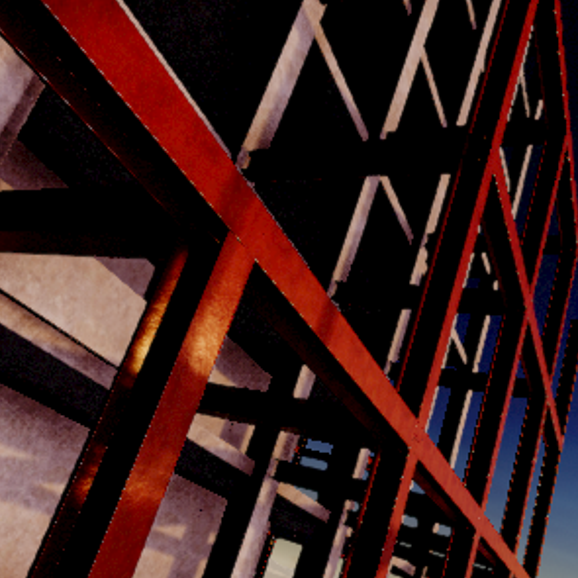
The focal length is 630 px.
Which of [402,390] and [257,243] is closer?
[257,243]

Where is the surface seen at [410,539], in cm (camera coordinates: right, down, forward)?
(278, 578, 1395)

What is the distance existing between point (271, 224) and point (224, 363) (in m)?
13.5

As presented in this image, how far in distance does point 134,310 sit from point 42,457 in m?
5.41

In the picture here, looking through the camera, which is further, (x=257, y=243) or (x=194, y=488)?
(x=194, y=488)

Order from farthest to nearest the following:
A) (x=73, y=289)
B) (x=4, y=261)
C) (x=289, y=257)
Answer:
(x=73, y=289) → (x=4, y=261) → (x=289, y=257)

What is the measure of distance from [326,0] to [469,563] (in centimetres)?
1005

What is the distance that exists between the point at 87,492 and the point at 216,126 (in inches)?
544

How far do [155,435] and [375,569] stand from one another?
4.07 m

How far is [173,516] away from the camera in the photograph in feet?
51.2

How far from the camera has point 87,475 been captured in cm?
328

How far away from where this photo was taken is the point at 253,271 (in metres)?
4.43

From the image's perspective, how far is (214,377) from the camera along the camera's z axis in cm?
1686

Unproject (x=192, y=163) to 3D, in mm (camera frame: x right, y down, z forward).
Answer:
(-512, -644, 3390)

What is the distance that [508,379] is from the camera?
35.9ft

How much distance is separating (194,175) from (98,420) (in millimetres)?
1425

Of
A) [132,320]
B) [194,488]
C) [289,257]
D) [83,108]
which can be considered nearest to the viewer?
[83,108]

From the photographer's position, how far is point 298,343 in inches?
204

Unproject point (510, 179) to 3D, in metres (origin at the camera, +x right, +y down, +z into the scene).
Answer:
(9.30, -4.47, 27.75)

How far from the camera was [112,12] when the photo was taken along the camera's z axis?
9.45 feet

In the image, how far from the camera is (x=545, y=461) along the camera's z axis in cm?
1749

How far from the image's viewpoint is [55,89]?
10.0ft

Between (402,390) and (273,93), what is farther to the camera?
(273,93)
